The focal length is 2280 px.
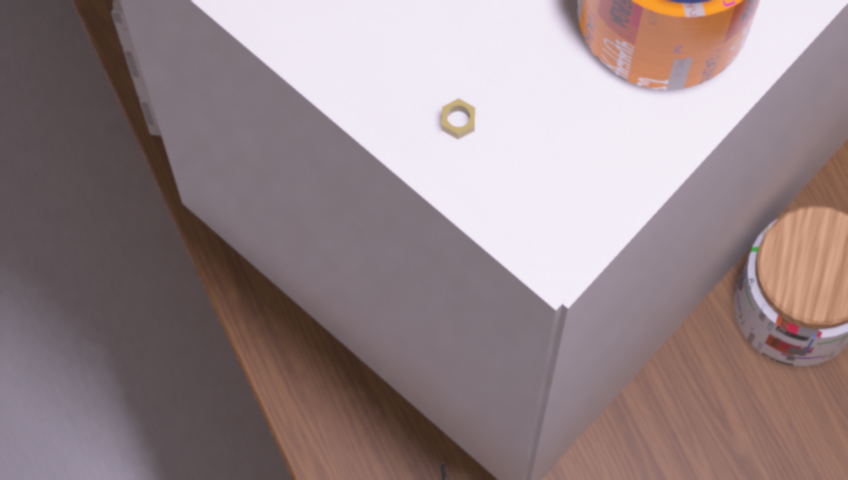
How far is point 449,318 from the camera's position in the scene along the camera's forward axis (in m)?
1.24

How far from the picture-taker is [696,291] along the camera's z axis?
1.46 m

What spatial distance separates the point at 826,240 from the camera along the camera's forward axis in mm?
1436

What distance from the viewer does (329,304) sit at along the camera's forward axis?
144.5 centimetres

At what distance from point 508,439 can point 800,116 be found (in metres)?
0.27

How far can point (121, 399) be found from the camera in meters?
2.13

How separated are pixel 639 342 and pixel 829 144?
206 millimetres

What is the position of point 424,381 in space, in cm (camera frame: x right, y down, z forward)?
(0.0, 8.8, 141.5)

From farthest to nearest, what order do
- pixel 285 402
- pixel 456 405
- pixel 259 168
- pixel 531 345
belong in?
pixel 285 402 > pixel 456 405 > pixel 259 168 > pixel 531 345

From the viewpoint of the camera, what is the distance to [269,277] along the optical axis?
4.994ft

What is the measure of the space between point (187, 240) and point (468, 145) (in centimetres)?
48.0

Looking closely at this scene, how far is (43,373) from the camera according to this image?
2.14 metres

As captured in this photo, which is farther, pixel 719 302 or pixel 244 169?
pixel 719 302

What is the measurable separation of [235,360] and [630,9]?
1.17 metres

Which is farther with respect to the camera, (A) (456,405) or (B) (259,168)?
(A) (456,405)

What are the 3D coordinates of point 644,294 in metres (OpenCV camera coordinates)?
(0.122, 0.030, 1.258)

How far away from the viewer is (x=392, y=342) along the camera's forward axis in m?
1.39
